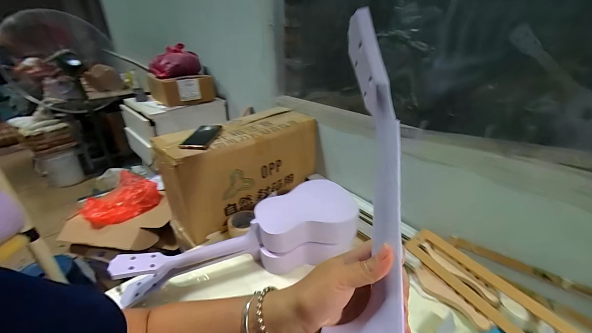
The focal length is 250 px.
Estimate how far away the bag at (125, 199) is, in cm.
100.9
